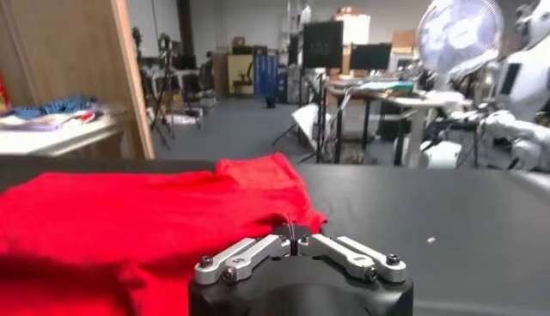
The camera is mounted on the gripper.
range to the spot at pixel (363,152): 295.3 centimeters
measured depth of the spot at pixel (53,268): 27.8 centimeters
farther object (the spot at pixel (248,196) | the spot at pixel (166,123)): the spot at pixel (166,123)
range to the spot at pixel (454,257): 31.5 centimeters
